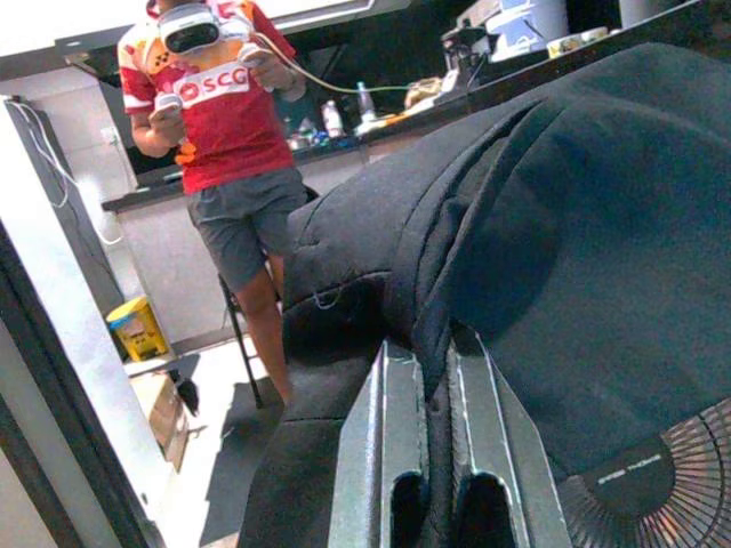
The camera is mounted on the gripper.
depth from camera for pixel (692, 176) 11.6 centimeters
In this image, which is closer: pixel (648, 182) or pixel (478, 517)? Pixel (478, 517)
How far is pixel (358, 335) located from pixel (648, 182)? 8.2 centimeters
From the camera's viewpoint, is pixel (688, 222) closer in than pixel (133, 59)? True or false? True
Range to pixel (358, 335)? 11.0 centimeters
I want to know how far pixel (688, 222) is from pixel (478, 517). 9.4 centimeters
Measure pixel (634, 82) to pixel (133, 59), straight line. 141.1 centimeters
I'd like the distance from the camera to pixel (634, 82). 13.4 centimeters
